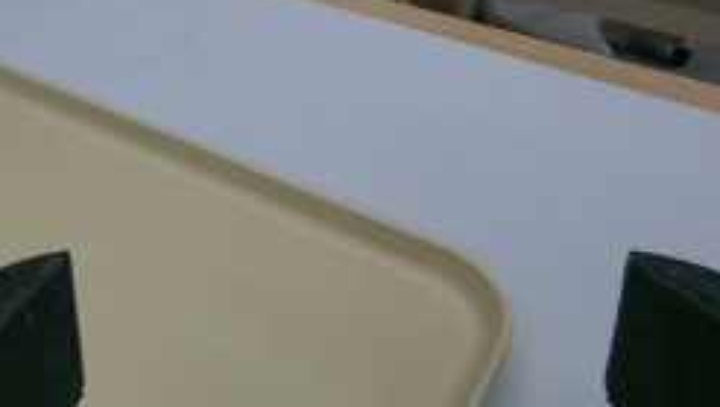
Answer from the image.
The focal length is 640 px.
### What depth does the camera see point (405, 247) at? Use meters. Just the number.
0.232

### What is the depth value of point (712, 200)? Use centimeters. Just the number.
29.6

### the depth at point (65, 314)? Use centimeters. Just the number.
8.6

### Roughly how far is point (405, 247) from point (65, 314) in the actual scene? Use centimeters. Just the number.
15.7

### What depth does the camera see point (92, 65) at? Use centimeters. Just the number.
33.9

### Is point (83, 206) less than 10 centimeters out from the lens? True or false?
False

